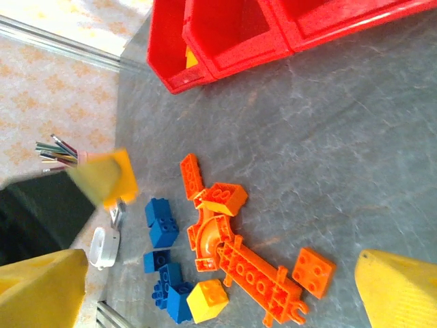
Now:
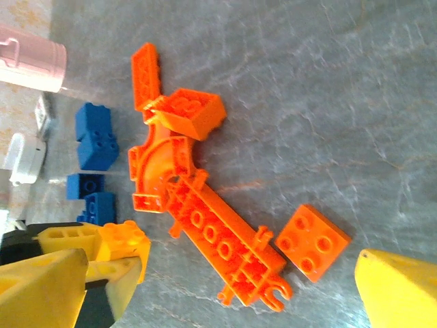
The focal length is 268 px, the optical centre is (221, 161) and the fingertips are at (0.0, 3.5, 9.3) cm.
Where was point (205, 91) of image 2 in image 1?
[232, 183]
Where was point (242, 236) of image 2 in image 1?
[270, 275]
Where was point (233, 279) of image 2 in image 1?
[269, 306]
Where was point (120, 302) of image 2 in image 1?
out of view
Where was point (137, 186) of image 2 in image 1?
[197, 253]
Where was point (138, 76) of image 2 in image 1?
[186, 176]
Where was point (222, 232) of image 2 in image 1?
[258, 275]
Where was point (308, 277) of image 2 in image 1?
[315, 295]
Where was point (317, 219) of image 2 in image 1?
[311, 255]
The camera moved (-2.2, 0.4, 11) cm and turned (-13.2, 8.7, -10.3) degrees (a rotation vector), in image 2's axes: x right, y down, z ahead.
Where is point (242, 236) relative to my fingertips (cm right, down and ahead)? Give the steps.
In image 1: (270, 275)
Lens distortion: small
Corrected for the turn = (270, 275) rotated by (13.2, -8.7, 10.3) degrees = (213, 210)
Shift in x = 213 − 242 = -29 px
Pixels from centre = 213 − 221 = -8 px
Depth = (focal length × move right − pixels from centre × move ahead) ÷ shift = (268 × (-2.2) − (-8) × 11) ÷ (-29) = (-589.6 − (-88)) ÷ (-29) = -501.6 ÷ (-29) = 17.3 cm
Right of the camera = (x − centre x) × depth ÷ focal length = (242 − 221) × 17.3 ÷ 268 = 1.4 cm
Down from the camera = (y − centre y) × depth ÷ focal length = (236 − 161) × 17.3 ÷ 268 = 4.8 cm
From the fingertips = (right, down, depth) − fingertips = (1.4, 4.8, 17.3) − (0.0, 3.5, 9.3) = (1.4, 1.3, 8.0) cm
Between the fingers? no
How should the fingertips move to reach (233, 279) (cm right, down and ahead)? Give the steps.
In image 1: (269, 306)
Lens distortion: small
Corrected for the turn = (269, 306) rotated by (13.2, -8.7, 10.3) degrees = (207, 235)
Shift in y = 235 − 279 = -44 px
Pixels from centre = 235 − 161 = 74 px
Depth = (focal length × move down − pixels from centre × move ahead) ÷ shift = (268 × 0.4 − 74 × 11) ÷ (-44) = (107.2 − 814) ÷ (-44) = -706.8 ÷ (-44) = 16.1 cm
Right of the camera = (x − centre x) × depth ÷ focal length = (233 − 221) × 16.1 ÷ 268 = 0.7 cm
Down from the camera = (y − centre y) × depth ÷ focal length = (279 − 161) × 16.1 ÷ 268 = 7.1 cm
From the fingertips = (right, down, depth) − fingertips = (0.7, 7.1, 16.1) − (0.0, 3.5, 9.3) = (0.7, 3.6, 6.8) cm
Between the fingers? no
